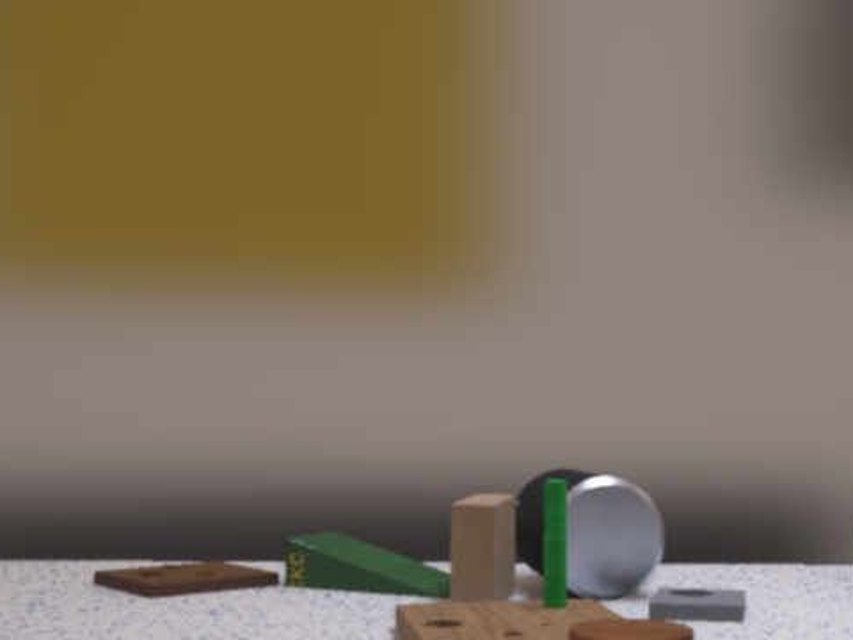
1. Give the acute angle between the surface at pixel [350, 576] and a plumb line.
Around 0°
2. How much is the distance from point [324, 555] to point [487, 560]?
Around 141 millimeters
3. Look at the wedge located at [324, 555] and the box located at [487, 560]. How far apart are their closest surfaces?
Around 5 millimeters
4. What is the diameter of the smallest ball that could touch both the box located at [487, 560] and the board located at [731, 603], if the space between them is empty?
Around 87 millimeters
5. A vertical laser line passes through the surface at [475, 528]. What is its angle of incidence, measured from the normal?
Around 90°
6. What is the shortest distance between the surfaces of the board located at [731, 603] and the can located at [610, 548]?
Around 12 millimeters
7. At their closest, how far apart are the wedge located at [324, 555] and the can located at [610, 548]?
Around 31 millimeters
